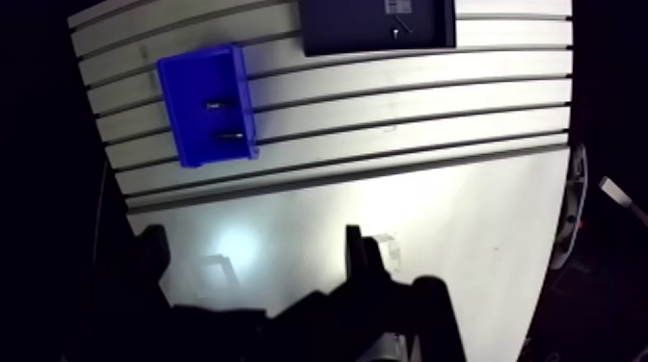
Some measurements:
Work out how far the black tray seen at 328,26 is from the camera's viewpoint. 18.3 inches.
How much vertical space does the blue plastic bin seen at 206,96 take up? 2.9 inches.
